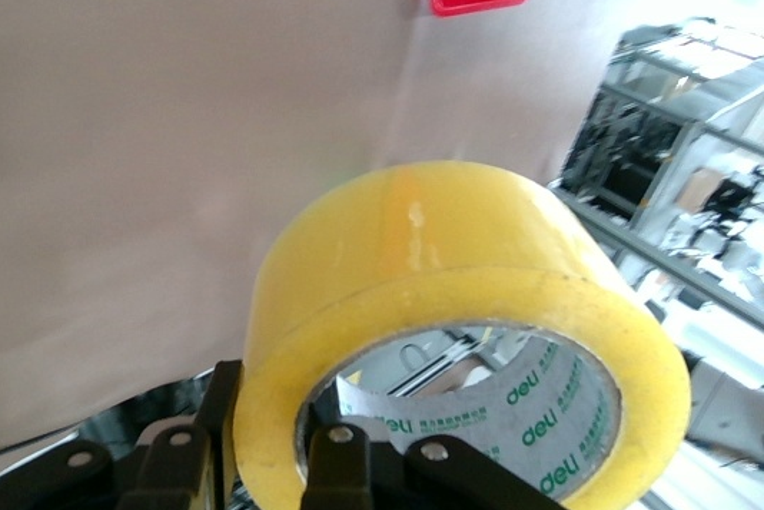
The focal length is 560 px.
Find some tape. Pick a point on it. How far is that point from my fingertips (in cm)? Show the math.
Where the fingertips would meet: at (275, 392), depth: about 16.4 cm
Tape: at (412, 248), depth: about 12.2 cm
Ahead = object depth - fingertip depth = 12.2 - 16.4 = -4.2 cm
Right of the fingertips: about 3.3 cm
Down from the fingertips: about -4.8 cm
Total distance = sqrt(ahead^2 + right^2 + down^2) = sqrt((-4.2)^2 + 3.3^2 + (-4.8)^2) = 7.2 cm
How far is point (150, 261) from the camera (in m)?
0.71
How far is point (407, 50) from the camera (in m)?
0.83
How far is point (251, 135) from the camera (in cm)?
71.2
